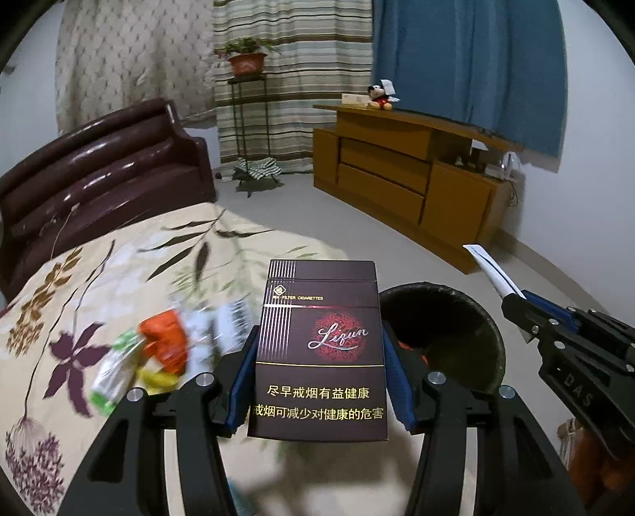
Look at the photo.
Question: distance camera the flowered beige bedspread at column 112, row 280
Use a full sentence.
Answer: The distance between the lens and the flowered beige bedspread at column 112, row 280 is 266 millimetres.

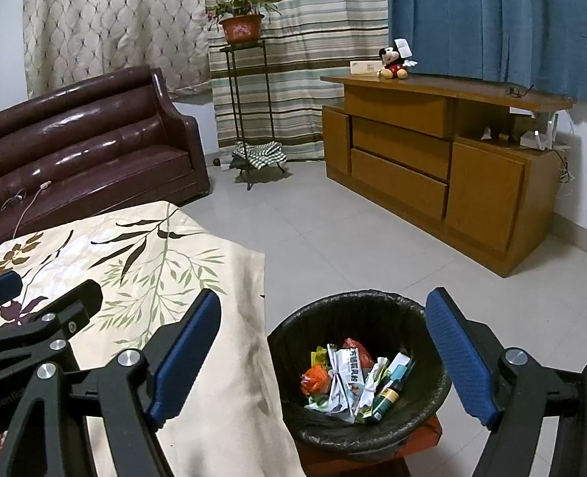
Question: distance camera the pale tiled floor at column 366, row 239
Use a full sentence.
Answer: The distance between the lens and the pale tiled floor at column 366, row 239 is 1439 millimetres.

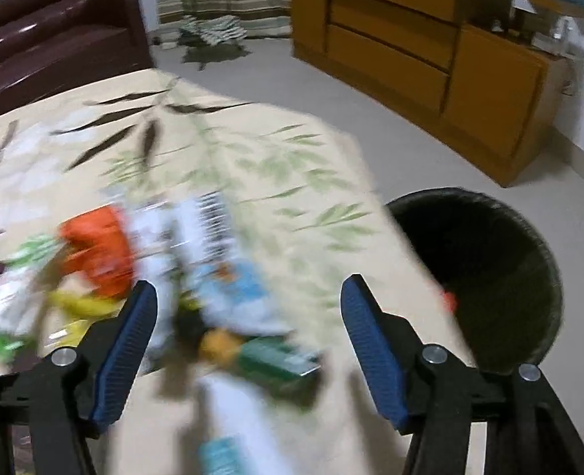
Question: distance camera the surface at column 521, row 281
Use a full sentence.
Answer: The distance between the lens and the surface at column 521, row 281 is 355 millimetres.

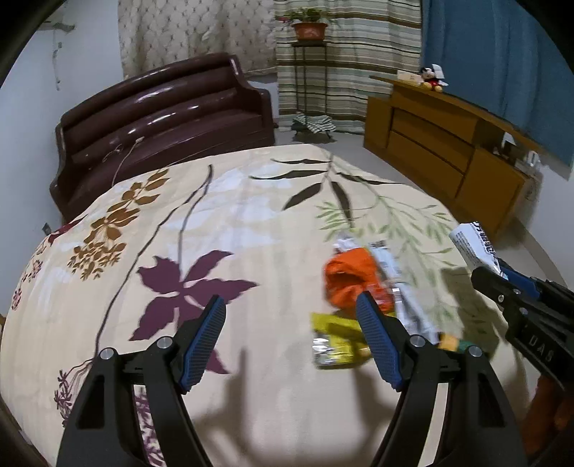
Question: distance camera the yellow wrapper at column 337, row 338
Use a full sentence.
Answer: The distance between the lens and the yellow wrapper at column 337, row 338 is 143 millimetres.

